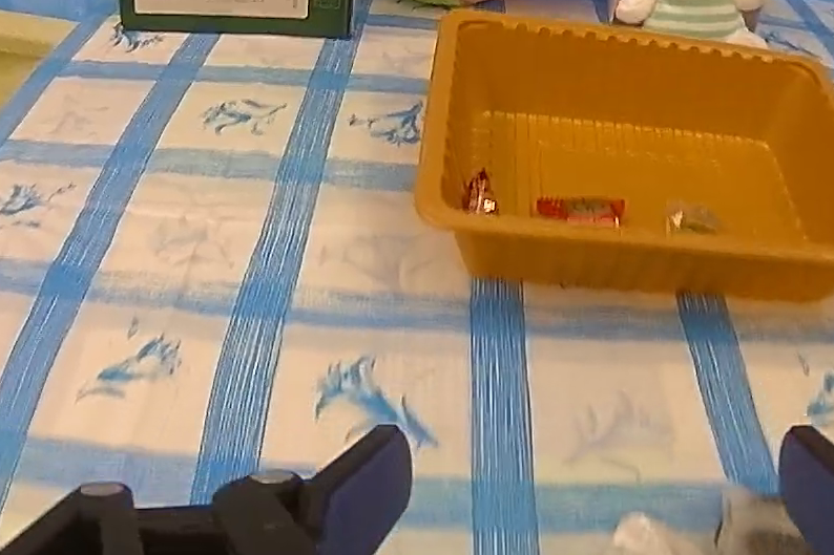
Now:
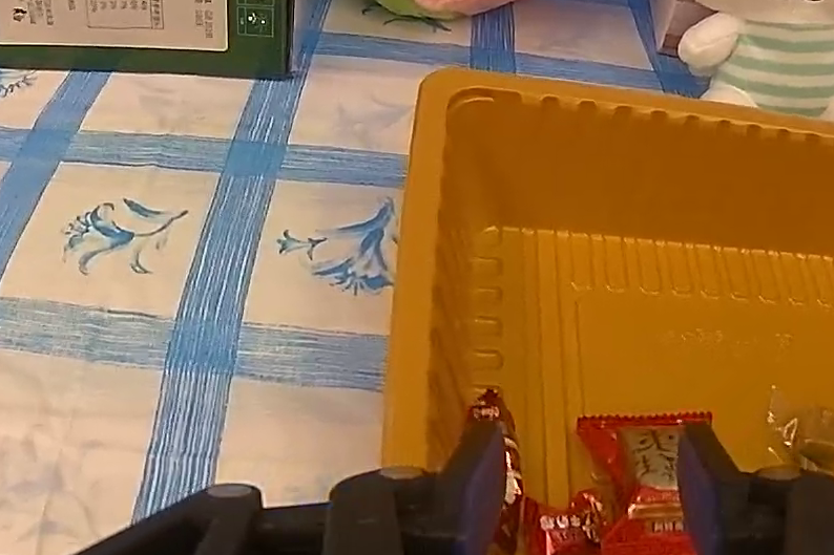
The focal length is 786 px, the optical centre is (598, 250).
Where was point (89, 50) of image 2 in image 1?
[206, 18]
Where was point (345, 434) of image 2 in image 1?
[391, 210]
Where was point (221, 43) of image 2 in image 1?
[302, 12]
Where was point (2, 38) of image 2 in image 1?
[140, 8]
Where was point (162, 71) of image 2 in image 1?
[258, 33]
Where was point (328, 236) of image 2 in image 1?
[380, 117]
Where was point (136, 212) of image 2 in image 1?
[251, 105]
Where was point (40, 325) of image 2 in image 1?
[190, 160]
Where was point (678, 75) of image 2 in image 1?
hidden
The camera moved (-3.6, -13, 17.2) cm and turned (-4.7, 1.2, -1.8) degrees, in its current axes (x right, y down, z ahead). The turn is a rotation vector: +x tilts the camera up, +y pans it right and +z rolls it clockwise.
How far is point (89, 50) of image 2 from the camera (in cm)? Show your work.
Match in image 1: (206, 18)
Lens distortion: too large to triangulate
Estimated depth ≈ 35.9 cm
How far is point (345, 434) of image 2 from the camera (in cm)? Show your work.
Match in image 1: (391, 210)
Lens distortion: too large to triangulate
Estimated depth ≈ 26.8 cm
